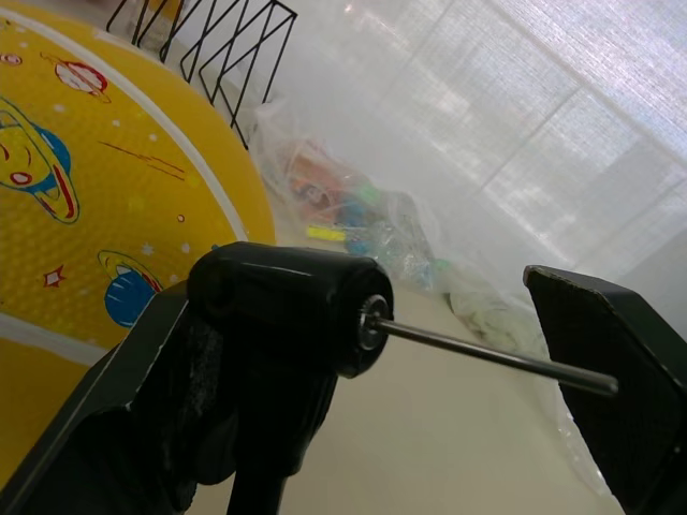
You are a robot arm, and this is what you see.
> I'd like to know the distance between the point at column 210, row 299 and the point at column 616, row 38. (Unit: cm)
71.5 centimetres
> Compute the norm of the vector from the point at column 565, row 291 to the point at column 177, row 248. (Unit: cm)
9.1 centimetres
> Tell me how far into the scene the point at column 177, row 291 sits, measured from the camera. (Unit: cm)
7.7 centimetres
